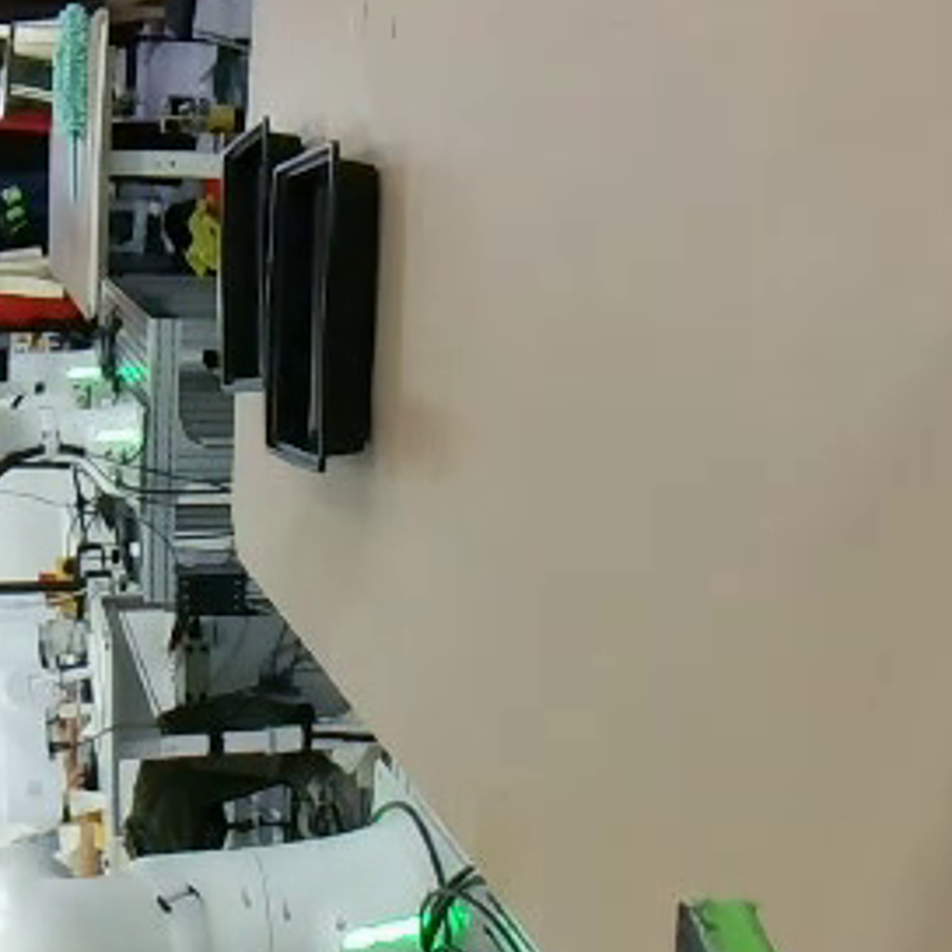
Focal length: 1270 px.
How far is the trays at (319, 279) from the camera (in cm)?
75.5
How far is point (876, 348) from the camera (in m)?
0.316
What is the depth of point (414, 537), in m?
0.662
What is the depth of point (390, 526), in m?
0.702
